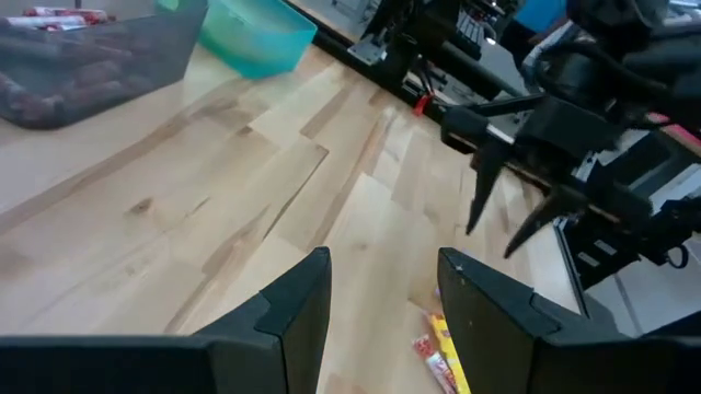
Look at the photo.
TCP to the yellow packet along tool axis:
14.7 cm
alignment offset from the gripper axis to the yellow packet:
right by 5.9 cm / down by 14.6 cm
